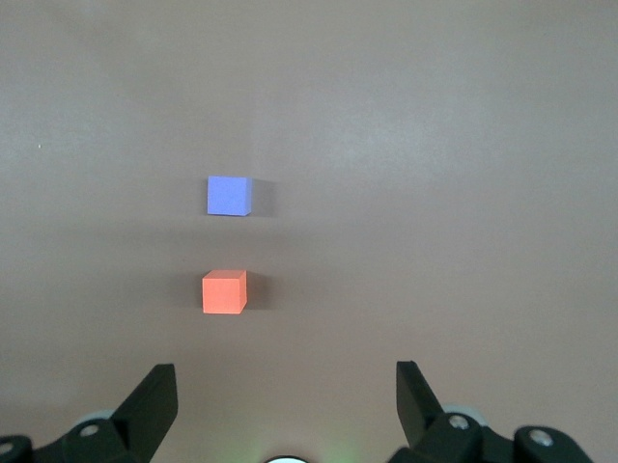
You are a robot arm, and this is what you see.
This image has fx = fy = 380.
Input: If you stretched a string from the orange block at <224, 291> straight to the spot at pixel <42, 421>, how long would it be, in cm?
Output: I'd say 48.9 centimeters.
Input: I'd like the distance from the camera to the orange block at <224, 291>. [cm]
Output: I'd estimate 62.1 centimeters.
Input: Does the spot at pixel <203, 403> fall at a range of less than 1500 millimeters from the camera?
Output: yes
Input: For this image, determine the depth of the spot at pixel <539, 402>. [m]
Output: About 0.700 meters from the camera.
